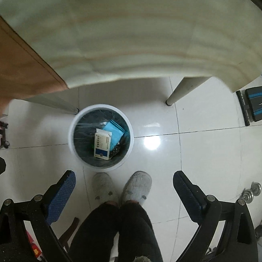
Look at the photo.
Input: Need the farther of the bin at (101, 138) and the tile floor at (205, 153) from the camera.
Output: The more distant is the tile floor.
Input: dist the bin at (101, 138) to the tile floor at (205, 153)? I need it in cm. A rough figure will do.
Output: Just about 63 cm.
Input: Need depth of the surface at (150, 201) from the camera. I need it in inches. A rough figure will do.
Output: Roughly 26 in from the viewpoint.
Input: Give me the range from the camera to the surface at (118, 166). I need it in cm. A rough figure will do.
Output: Its depth is about 40 cm.
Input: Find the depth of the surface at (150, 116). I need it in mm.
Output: It's roughly 687 mm from the lens.
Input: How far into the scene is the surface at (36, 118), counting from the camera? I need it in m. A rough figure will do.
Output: Its depth is about 0.69 m.
